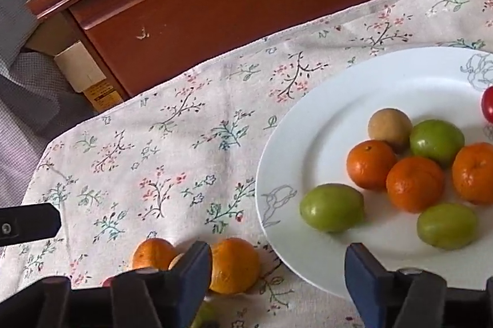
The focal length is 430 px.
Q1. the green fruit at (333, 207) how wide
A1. 3.6 centimetres

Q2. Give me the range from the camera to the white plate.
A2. 29.5 centimetres

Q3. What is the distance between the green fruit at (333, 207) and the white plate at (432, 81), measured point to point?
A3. 13.4 centimetres

